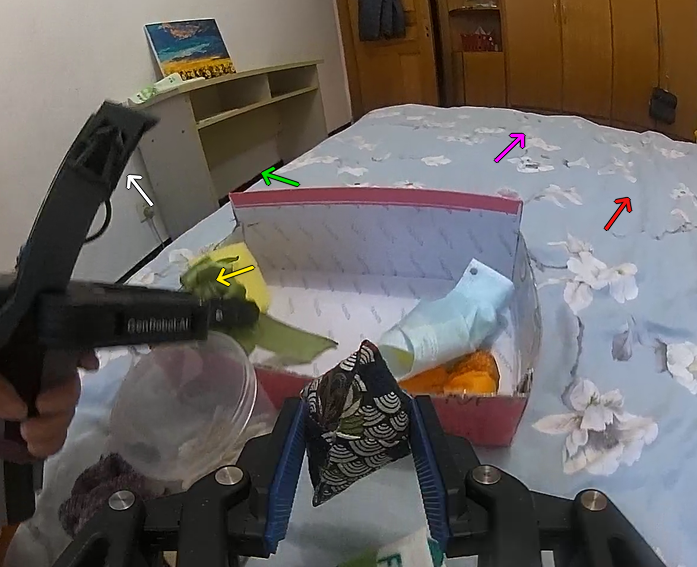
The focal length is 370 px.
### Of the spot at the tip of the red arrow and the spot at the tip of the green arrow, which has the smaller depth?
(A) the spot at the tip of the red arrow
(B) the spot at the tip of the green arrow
A

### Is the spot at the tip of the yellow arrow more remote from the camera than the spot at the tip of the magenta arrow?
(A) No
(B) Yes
A

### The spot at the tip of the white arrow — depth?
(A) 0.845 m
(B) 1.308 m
B

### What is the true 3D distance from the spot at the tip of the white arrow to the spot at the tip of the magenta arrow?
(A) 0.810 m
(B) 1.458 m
B

